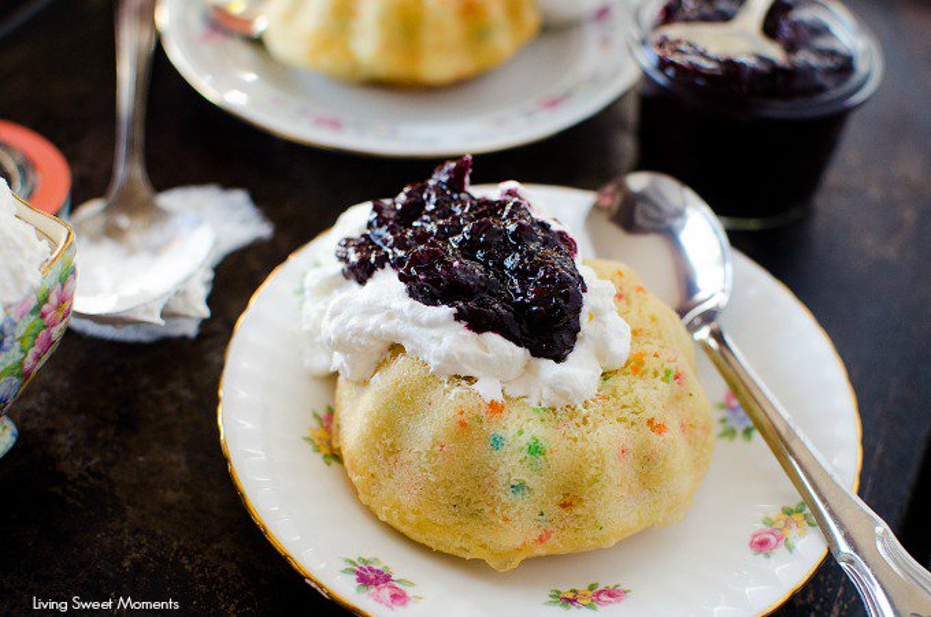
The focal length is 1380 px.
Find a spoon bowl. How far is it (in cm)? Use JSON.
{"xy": [668, 241], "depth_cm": 41.3}
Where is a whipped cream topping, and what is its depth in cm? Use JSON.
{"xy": [442, 337], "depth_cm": 33.1}
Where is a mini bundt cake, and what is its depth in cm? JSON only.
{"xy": [531, 448], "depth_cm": 32.5}
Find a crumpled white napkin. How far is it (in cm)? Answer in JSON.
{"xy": [199, 286], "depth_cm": 41.0}
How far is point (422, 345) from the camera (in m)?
0.334
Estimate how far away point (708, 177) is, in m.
0.451
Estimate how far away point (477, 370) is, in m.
0.330
